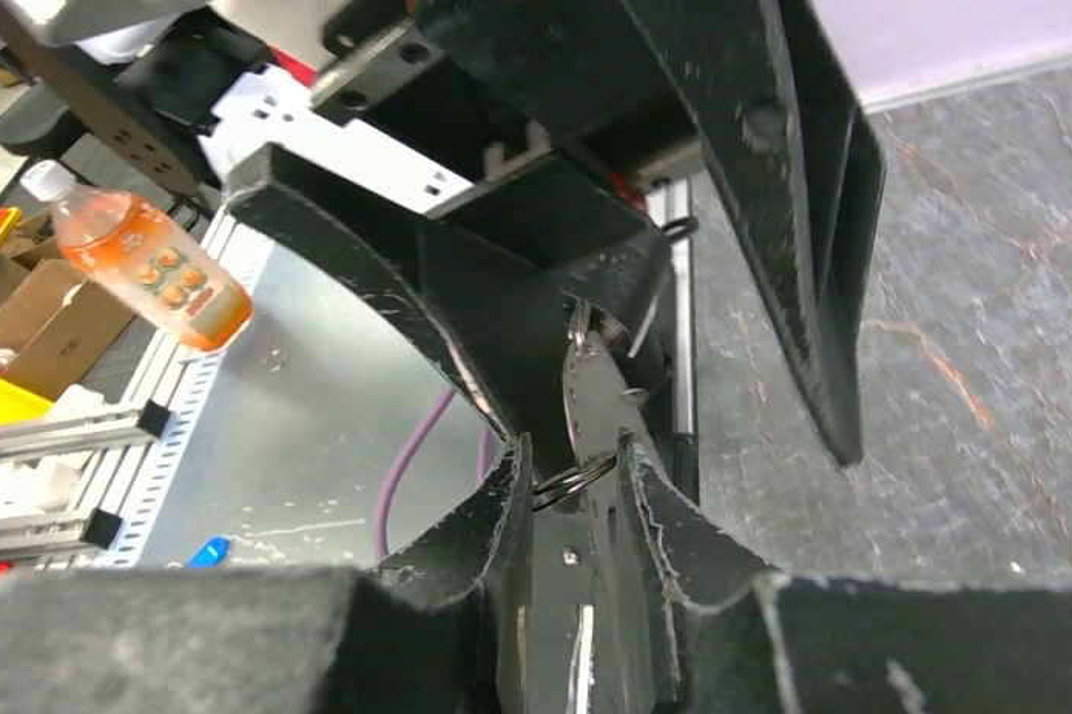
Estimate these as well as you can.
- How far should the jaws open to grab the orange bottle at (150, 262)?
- 0.078 meters
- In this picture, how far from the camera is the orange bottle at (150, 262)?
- 0.567 meters
